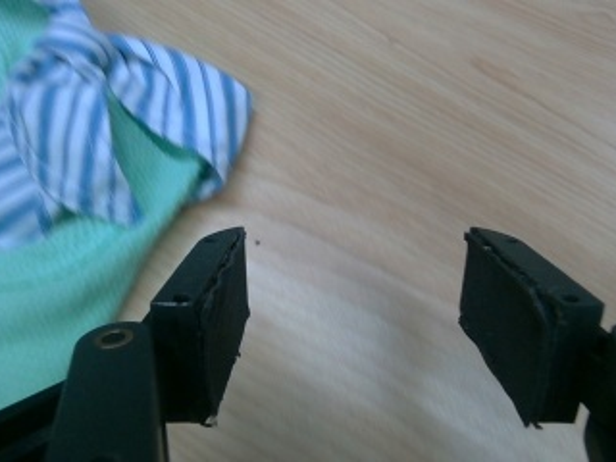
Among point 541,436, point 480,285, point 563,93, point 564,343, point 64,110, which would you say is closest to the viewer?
point 564,343

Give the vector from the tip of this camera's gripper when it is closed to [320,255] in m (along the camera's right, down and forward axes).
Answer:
(-0.008, 0.002, 0.030)

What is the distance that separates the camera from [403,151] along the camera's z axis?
0.519ft

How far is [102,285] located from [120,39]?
0.305 feet

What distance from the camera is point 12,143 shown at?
0.467ft

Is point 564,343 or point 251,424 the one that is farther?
point 251,424

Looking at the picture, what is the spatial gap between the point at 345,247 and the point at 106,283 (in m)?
0.08

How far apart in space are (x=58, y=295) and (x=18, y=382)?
26mm

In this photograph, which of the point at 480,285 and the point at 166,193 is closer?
the point at 480,285

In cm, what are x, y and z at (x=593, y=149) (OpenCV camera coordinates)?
(11.1, -3.2, 15.8)

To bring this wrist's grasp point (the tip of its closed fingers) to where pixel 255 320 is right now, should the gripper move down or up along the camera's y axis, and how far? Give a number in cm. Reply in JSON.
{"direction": "down", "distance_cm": 2.2}

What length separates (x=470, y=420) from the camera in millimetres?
122

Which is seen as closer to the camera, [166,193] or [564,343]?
[564,343]

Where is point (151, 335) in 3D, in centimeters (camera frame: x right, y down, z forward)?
(-2.5, 1.7, 6.8)

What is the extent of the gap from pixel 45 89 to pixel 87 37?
0.080 ft

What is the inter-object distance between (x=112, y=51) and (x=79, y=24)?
0.02m

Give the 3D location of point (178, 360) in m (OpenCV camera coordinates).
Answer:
(-0.021, 0.022, 0.070)

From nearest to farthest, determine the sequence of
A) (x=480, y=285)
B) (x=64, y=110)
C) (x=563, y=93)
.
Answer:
(x=480, y=285) → (x=64, y=110) → (x=563, y=93)

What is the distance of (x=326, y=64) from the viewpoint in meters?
0.17

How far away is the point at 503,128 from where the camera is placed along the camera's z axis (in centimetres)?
16.2

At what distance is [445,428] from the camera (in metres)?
0.12

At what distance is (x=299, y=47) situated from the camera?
7.04 inches

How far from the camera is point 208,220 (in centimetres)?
14.7

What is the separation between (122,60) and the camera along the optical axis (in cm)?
15.3

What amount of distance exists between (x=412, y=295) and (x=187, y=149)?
9.2cm

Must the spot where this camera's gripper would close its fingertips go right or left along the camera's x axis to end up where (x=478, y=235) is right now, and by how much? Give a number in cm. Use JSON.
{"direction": "right", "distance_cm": 2.7}

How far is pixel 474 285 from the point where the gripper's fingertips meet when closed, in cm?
3.2
